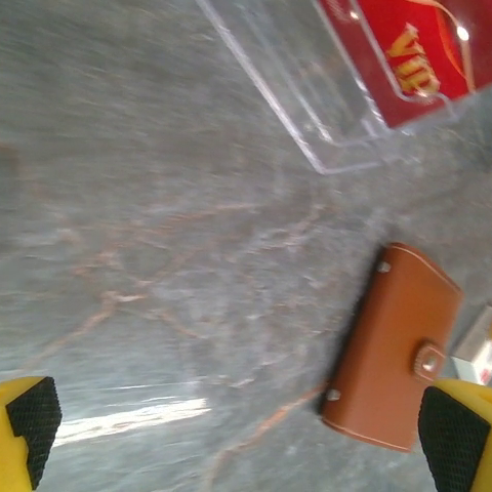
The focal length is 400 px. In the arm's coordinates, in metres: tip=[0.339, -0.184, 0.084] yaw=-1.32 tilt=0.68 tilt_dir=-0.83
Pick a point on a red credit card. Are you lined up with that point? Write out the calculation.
Red credit card: pixel (423, 52)
Going straight down, the gripper lands at: (129, 317)
Error right in the picture ~ 0.105 m
Error up in the picture ~ 0.098 m
Picture right, in the arm's axes = (cos(yaw), sin(yaw)) = (cos(-1.32), sin(-1.32)) = (0.248, -0.969)
Picture up, in the arm's axes = (-sin(yaw), cos(yaw)) = (0.969, 0.248)
Move = error right * picture right + error up * picture up = 0.105 * (0.248, -0.969) + 0.098 * (0.969, 0.248) = (0.121, -0.077) m
Target = tip + move = (0.339, -0.184) + (0.121, -0.077) = (0.460, -0.261) m
Distance to move = sqrt(0.121**2 + (-0.077)**2) = 0.143 m
Lined up (within 0.02 m)? 0.143 >= 0.02, so no
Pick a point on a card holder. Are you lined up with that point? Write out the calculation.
Card holder: pixel (393, 350)
Going straight down, the gripper lands at: (129, 317)
Error right in the picture ~ 0.138 m
Error up in the picture ~ -0.043 m
Picture right, in the arm's axes = (cos(yaw), sin(yaw)) = (cos(-1.32), sin(-1.32)) = (0.248, -0.969)
Picture up, in the arm's axes = (-sin(yaw), cos(yaw)) = (0.969, 0.248)
Move = error right * picture right + error up * picture up = 0.138 * (0.248, -0.969) + (-0.043) * (0.969, 0.248) = (-0.007, -0.144) m
Target = tip + move = (0.339, -0.184) + (-0.007, -0.144) = (0.332, -0.328) m
Distance to move = sqrt((-0.007)**2 + (-0.144)**2) = 0.144 m
Lined up (within 0.02 m)? 0.144 >= 0.02, so no
